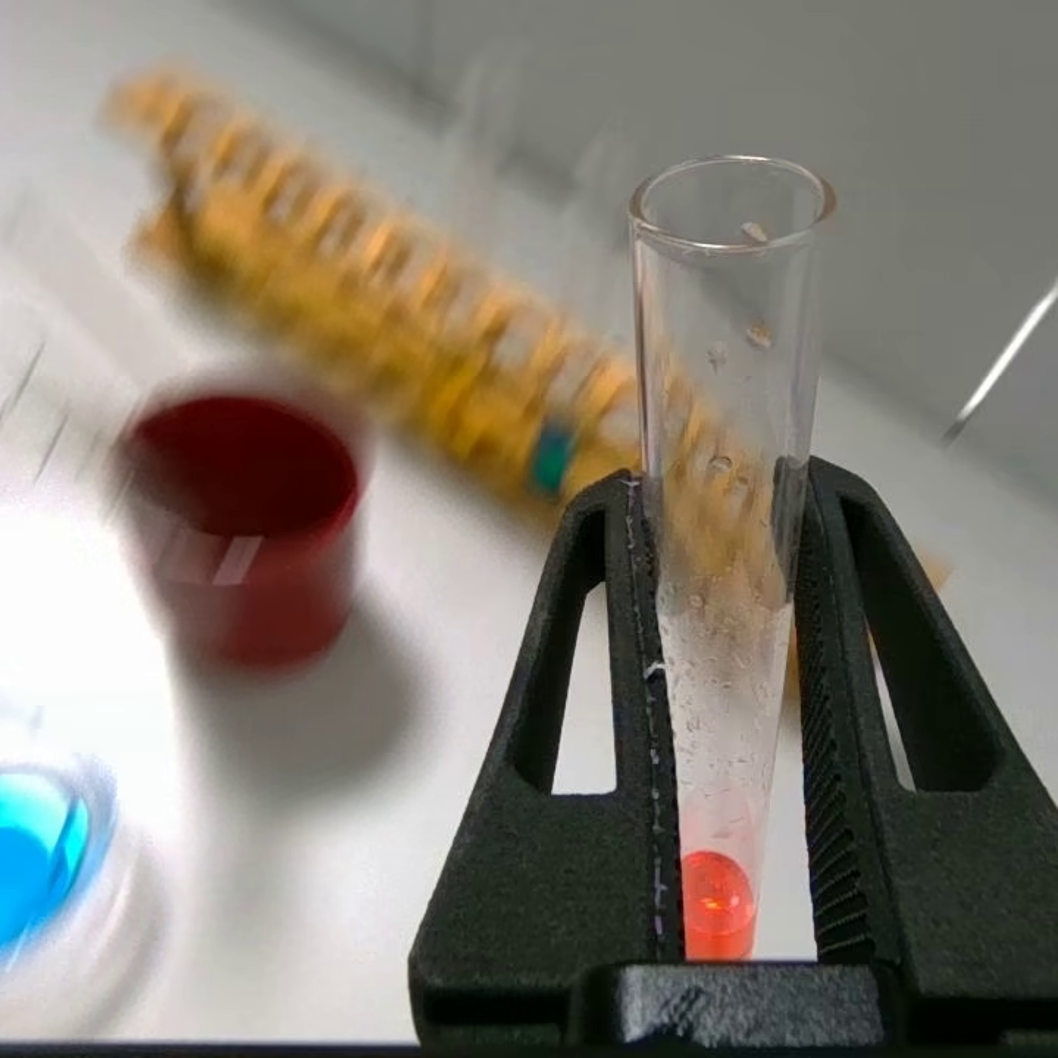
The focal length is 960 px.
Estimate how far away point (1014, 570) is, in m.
0.498
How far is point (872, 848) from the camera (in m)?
0.085
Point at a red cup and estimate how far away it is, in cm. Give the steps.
Location: (246, 479)
Edges: (235, 393), (264, 668)
Apparent size = sqrt((264 - 235)^2 + (668 - 393)^2) = 277 px
True size ≈ 10.1 cm
Distance from the camera = focal length * true size / apparent size = 960 * 10.1 / 277 = 35.0 cm
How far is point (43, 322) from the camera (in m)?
0.439
